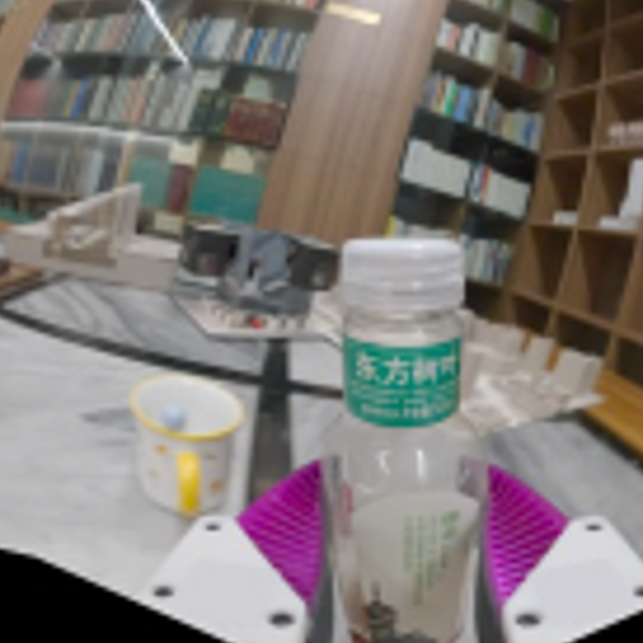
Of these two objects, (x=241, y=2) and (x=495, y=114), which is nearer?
(x=241, y=2)

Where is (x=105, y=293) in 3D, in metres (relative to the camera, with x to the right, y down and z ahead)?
(-0.512, -0.058, 0.862)

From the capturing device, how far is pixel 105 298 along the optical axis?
832 mm

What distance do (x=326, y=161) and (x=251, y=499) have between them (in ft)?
7.281

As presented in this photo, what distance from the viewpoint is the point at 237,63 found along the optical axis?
2112 mm

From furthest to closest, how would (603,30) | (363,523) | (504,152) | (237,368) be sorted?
(504,152) → (603,30) → (237,368) → (363,523)

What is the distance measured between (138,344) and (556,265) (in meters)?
2.789

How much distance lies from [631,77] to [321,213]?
2.027 meters

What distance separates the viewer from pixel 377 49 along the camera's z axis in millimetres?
2133

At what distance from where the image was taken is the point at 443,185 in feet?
7.789

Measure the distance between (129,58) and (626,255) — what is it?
341.5 cm

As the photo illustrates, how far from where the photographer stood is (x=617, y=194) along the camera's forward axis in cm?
192.7

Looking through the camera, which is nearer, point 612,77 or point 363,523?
point 363,523

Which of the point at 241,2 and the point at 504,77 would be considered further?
the point at 504,77

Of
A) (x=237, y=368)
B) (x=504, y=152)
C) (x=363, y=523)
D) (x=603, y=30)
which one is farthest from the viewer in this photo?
(x=504, y=152)

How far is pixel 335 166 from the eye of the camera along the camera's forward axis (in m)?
2.296

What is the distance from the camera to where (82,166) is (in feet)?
7.225

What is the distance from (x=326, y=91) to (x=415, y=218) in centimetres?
106.3

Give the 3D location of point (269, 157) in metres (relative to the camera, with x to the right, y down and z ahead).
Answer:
(-0.342, -0.980, 2.342)

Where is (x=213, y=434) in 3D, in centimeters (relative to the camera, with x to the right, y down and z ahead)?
(-8.4, 8.4, 29.7)

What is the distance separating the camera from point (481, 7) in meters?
2.078

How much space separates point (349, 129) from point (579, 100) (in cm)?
161.1

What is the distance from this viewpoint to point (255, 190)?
7.710 ft
